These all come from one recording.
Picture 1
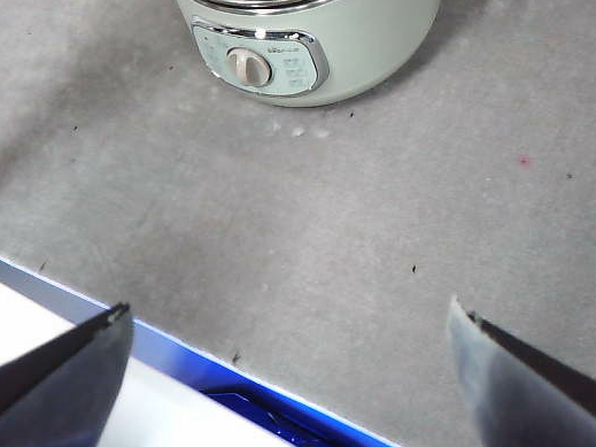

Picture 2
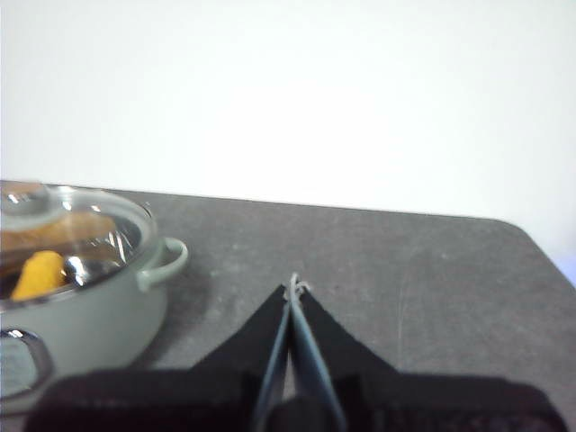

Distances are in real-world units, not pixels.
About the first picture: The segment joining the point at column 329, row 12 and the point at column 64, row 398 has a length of 35.1 centimetres.
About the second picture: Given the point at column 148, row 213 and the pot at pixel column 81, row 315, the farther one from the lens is the point at column 148, row 213.
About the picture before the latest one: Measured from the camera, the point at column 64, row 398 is 9.6 centimetres away.
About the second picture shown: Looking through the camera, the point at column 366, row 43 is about 69.6 centimetres away.
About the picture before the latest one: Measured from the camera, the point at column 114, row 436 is 41.3 centimetres away.
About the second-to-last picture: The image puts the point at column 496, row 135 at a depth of 45.0 centimetres.
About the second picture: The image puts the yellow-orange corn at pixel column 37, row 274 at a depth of 44.0 centimetres.
